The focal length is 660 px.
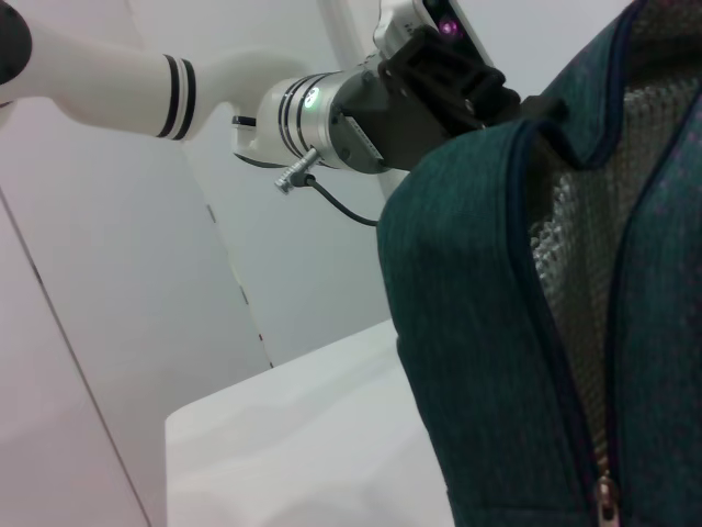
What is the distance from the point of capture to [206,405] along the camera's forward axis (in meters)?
0.712

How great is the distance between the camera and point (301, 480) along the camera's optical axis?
469 millimetres

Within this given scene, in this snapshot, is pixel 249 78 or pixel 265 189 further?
pixel 265 189

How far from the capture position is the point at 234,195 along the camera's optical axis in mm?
1438

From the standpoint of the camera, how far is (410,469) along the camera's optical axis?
43.2 centimetres

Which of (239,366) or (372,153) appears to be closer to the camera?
(372,153)

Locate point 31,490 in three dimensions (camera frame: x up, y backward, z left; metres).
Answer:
(-0.472, -1.410, 0.689)

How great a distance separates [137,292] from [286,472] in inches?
40.70

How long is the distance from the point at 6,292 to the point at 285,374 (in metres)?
0.919

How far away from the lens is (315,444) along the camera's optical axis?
1.716 ft

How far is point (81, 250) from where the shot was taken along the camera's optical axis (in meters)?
1.392

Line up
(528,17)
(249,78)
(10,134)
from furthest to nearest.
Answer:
(10,134) → (528,17) → (249,78)

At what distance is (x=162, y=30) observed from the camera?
4.390ft

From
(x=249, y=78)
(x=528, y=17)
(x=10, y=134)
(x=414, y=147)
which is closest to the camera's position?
(x=414, y=147)

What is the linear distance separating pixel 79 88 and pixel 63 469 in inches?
47.66

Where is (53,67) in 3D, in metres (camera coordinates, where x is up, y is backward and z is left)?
(0.123, -0.416, 0.189)

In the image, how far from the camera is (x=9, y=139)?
1.345 metres

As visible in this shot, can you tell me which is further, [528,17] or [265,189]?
[265,189]

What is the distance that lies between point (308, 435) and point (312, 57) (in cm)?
97.9

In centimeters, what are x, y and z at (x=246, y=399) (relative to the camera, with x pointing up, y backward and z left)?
(-13.8, -69.0, 11.6)

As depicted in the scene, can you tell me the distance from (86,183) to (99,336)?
320mm

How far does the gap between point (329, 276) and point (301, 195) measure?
19.0cm

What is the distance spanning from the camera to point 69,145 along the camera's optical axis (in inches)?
53.57
